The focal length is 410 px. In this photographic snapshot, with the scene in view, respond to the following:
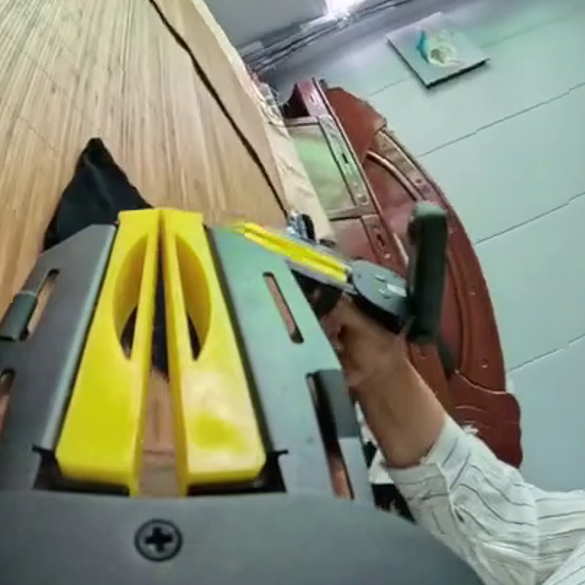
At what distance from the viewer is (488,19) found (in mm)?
2870

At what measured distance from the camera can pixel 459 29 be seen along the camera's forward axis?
114.89 inches

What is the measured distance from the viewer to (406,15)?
3.019 metres

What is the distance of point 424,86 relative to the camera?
9.395ft

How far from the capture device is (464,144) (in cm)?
263.9

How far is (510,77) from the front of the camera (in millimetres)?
2678

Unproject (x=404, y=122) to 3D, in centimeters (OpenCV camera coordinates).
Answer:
(87.3, -118.1, 282.8)

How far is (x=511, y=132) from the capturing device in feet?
8.381

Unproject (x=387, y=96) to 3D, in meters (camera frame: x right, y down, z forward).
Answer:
(0.804, -1.449, 2.944)

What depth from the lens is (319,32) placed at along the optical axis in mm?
2943

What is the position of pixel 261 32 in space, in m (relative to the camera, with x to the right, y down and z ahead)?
(-0.140, -2.057, 2.862)

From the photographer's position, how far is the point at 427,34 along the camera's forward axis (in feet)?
9.779
